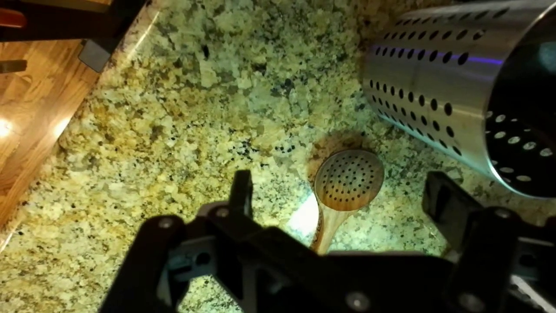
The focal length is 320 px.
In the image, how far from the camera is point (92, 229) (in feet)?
1.176

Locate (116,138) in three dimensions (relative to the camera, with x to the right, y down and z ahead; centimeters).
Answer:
(-16.8, -1.9, 32.7)

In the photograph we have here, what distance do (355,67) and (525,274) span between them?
0.260 metres

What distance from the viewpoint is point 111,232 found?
1.190 feet

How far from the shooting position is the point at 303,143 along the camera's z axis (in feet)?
1.163

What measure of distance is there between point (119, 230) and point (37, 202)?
3.39 inches

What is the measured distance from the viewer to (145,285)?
0.081 metres

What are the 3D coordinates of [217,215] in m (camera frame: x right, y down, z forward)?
(-0.022, 0.021, 0.113)

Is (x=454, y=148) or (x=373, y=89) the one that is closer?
(x=454, y=148)

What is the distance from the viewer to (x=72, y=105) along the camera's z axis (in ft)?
3.862

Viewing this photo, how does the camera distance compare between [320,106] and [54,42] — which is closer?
[320,106]

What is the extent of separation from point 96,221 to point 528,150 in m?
0.409

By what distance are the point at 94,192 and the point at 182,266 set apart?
29.1 centimetres

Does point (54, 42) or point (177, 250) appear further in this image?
point (54, 42)

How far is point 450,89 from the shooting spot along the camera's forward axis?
0.196 metres

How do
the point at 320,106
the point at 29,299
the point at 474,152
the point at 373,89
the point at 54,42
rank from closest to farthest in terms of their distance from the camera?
the point at 474,152 → the point at 373,89 → the point at 320,106 → the point at 29,299 → the point at 54,42

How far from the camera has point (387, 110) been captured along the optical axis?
29.5 centimetres

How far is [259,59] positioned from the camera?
317 mm

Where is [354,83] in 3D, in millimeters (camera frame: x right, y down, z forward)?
(79, -78, 339)

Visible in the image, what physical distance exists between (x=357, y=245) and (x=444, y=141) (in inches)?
9.14

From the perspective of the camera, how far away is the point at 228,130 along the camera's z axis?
1.111ft

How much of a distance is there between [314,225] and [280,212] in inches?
1.87

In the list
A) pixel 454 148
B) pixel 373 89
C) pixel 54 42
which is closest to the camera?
pixel 454 148
